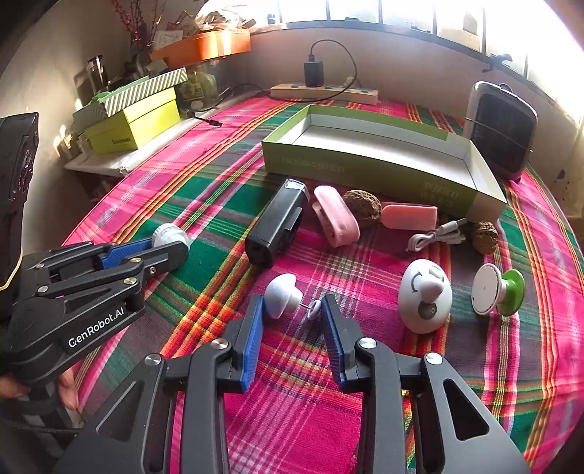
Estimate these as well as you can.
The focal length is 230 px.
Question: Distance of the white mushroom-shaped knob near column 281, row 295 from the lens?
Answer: About 11.0 cm.

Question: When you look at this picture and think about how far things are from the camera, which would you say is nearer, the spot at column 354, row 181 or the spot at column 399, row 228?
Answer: The spot at column 399, row 228.

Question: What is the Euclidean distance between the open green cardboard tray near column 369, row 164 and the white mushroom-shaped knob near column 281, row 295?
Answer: About 13.0 cm.

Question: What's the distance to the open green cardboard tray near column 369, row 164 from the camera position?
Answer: About 17.0 cm.

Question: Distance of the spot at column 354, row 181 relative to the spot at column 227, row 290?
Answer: About 13.9 cm.

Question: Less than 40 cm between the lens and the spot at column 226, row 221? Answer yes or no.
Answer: Yes.

